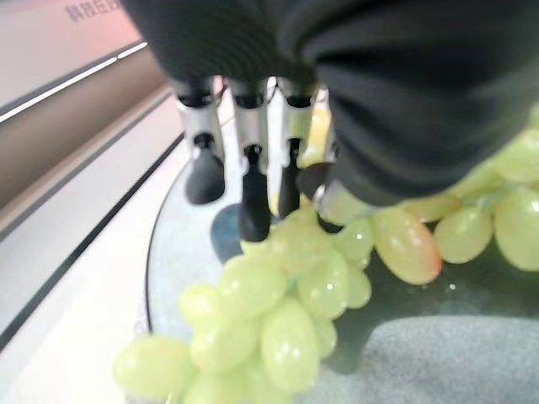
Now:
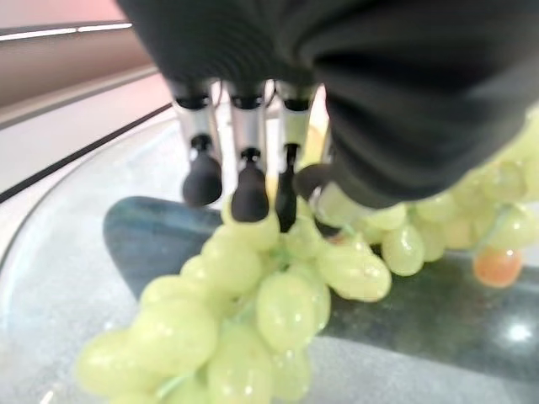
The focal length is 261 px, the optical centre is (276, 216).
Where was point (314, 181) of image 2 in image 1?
on the gripper
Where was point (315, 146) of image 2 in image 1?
hidden
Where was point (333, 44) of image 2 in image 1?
on the gripper
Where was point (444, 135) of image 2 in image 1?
on the gripper
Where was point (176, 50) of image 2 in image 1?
on the gripper
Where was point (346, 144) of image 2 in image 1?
on the gripper
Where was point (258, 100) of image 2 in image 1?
on the gripper
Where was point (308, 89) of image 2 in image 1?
on the gripper
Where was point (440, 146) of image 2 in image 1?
on the gripper
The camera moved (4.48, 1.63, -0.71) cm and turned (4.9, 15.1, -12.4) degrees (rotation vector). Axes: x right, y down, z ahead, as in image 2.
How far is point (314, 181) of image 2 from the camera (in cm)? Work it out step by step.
Same point in image 1: it moves with the camera, so can't triangulate
Estimated depth ≈ 10.9 cm
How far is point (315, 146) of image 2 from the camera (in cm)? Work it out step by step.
Same point in image 1: hidden, so can't triangulate
Estimated depth ≈ 15.4 cm
